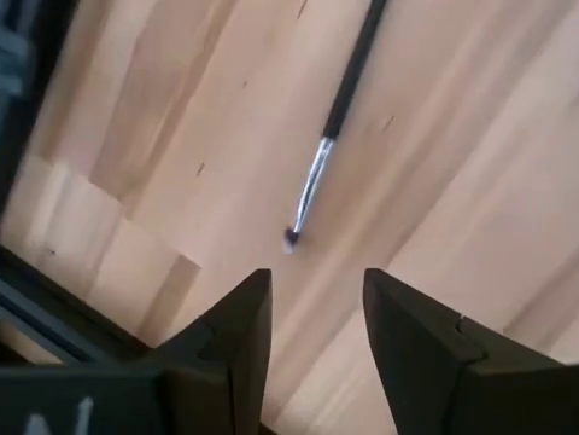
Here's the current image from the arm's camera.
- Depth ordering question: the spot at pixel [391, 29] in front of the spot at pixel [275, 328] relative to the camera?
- yes
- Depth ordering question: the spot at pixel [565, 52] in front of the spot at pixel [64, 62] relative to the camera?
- yes
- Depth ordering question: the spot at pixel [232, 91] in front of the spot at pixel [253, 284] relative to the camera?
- no
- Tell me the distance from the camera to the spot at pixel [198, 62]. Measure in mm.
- around 171 millimeters
